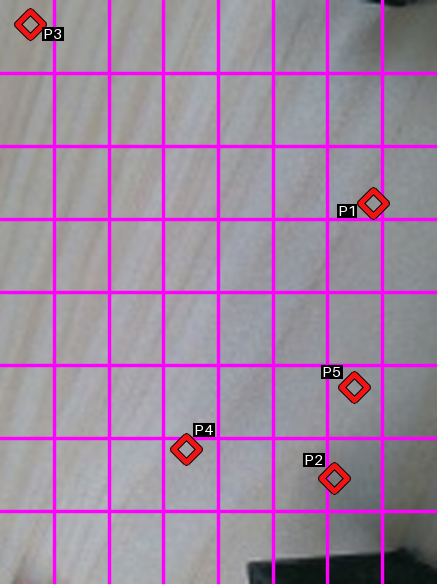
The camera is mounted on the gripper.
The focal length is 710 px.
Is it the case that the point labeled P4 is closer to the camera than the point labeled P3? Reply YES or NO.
YES.
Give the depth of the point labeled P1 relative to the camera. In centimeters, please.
10.4 cm.
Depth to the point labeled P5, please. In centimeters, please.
10.3 cm.
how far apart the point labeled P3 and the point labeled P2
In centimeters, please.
10.4 cm.
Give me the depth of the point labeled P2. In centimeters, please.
10.4 cm.
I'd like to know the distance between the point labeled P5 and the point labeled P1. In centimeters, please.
2.7 cm.
